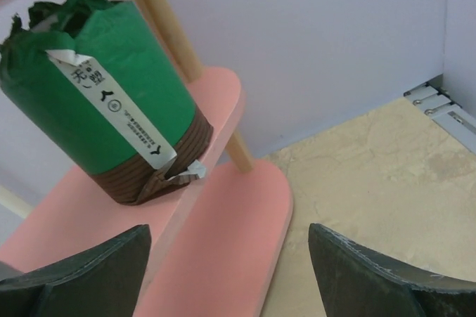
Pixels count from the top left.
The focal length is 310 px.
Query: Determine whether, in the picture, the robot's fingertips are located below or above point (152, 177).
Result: Below
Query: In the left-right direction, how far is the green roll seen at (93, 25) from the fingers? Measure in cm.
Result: Left by 7.6 cm
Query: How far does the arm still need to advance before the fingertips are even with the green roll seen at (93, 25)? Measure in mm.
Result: 95 mm
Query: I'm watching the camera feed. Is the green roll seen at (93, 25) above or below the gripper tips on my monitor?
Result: Above
